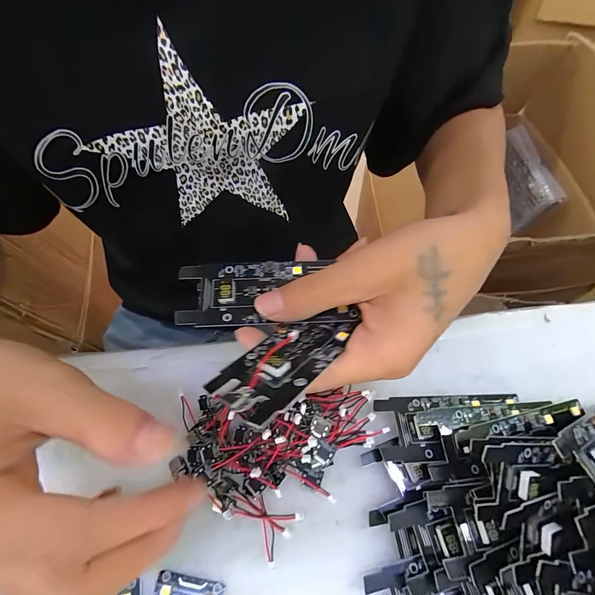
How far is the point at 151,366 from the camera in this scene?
23.6cm

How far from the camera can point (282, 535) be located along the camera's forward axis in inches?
7.28

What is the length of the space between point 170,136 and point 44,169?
0.093 m

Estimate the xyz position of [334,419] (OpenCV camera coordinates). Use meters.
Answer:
(0.023, 0.078, 0.208)

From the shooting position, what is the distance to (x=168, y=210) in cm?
37.0

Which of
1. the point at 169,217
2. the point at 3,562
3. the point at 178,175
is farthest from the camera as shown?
the point at 169,217

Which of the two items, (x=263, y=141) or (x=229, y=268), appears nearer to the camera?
(x=229, y=268)

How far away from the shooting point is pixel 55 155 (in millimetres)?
234

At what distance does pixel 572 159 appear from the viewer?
2.587ft

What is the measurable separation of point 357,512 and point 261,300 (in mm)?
136

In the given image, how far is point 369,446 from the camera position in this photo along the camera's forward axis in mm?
200

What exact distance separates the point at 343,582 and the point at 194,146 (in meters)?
0.309

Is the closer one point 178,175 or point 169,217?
point 178,175

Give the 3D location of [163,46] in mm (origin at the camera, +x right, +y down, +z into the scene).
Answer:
(-82, -154, 199)

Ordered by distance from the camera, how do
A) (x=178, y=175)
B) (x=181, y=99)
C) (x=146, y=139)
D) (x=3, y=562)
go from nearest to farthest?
(x=3, y=562) → (x=181, y=99) → (x=146, y=139) → (x=178, y=175)

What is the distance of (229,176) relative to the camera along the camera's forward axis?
0.966 ft

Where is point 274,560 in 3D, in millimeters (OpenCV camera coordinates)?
(-13, 147, 181)

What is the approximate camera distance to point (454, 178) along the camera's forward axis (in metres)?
0.236

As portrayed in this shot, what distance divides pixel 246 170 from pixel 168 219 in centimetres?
13.8

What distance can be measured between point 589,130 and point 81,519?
1080 mm

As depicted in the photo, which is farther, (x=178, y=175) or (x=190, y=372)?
(x=178, y=175)

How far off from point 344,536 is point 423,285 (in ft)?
0.489

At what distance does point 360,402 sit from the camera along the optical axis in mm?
208
